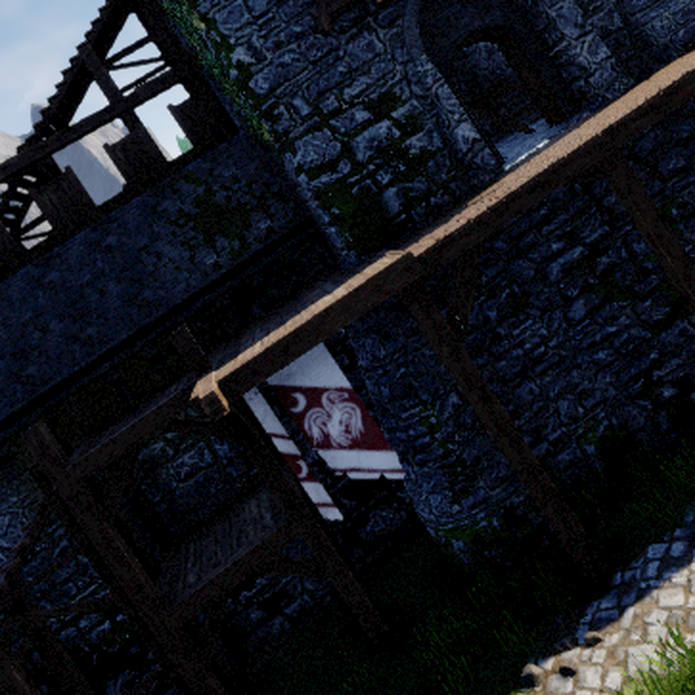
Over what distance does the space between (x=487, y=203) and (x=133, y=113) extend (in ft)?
31.6

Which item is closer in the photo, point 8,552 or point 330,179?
point 330,179

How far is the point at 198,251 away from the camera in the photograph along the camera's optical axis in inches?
546

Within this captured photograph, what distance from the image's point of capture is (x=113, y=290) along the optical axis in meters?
13.5

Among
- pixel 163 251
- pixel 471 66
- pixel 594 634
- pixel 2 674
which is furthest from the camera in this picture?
pixel 471 66

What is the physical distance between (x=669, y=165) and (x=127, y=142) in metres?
12.2

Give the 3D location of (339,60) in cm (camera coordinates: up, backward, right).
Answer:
(595, -1190, -16)

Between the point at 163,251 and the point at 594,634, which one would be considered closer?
the point at 594,634

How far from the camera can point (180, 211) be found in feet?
44.9

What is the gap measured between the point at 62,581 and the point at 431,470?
29.2ft

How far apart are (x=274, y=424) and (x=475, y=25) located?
9812 mm

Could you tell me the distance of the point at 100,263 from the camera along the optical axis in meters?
13.4

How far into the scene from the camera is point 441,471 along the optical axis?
39.7 ft

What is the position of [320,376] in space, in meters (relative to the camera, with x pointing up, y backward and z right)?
(-0.40, -10.18, -0.48)

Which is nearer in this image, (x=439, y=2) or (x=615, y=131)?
(x=615, y=131)

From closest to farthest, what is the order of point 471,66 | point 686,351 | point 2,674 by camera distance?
point 2,674, point 686,351, point 471,66

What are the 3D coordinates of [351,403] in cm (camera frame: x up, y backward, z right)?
(-83, -1035, 2)

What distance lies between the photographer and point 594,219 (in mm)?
12643

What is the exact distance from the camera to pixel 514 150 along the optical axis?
48.8 ft

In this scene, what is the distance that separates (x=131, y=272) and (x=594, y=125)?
10.0 m

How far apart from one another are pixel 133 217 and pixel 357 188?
527 cm

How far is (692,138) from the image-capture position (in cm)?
1289

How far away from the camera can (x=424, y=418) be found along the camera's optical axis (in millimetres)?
12037
